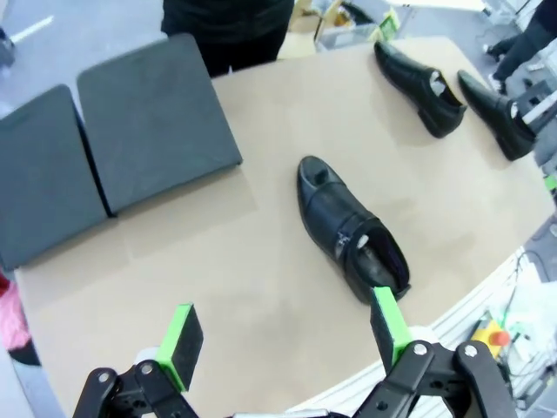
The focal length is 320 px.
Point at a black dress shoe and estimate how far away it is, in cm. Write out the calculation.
Position in the image: (345, 230)
Opposite edges: (323, 250), (370, 213)
Span in the image = sqrt((370 - 323)^2 + (250 - 213)^2) = 60 px
Physical span: about 9.1 cm
Depth = focal length * physical span / span in the image = 320 * 9.1 / 60 = 48.5 cm
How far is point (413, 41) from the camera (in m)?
0.712
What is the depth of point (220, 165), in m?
0.463
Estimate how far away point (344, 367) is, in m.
0.459
